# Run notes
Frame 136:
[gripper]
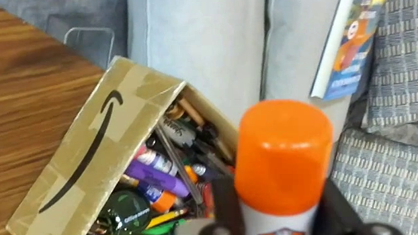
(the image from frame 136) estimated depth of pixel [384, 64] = 171 cm
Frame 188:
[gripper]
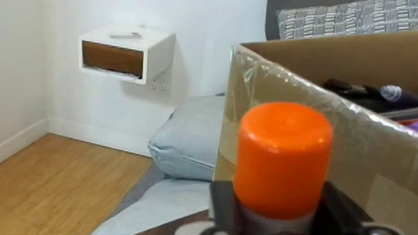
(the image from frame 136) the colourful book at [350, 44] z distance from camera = 124 cm
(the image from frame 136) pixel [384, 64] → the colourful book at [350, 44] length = 54 cm
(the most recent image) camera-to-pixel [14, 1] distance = 226 cm
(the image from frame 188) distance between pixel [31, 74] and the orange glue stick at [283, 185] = 256 cm
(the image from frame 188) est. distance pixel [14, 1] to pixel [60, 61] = 41 cm
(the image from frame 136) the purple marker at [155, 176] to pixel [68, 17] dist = 62 cm
